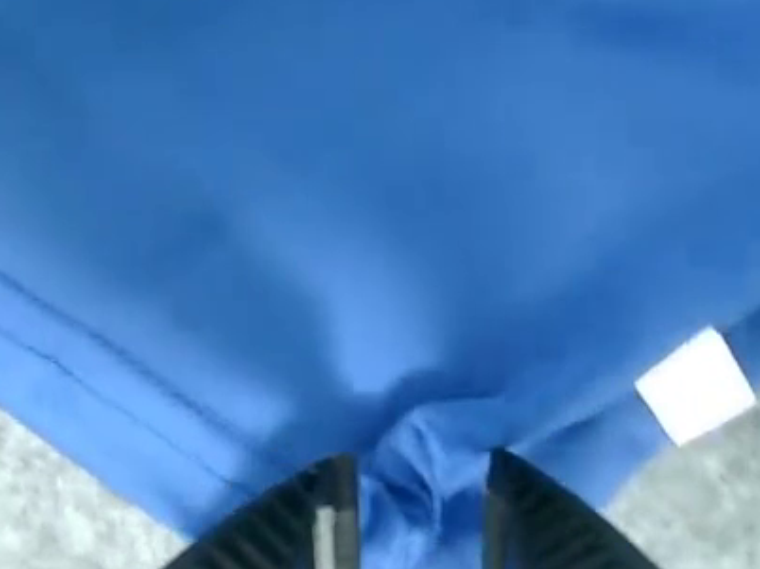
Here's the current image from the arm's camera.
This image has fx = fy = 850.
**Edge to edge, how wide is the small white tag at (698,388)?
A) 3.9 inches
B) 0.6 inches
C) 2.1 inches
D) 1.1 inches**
B)

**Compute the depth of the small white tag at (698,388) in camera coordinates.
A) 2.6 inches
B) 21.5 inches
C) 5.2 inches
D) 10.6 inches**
C)

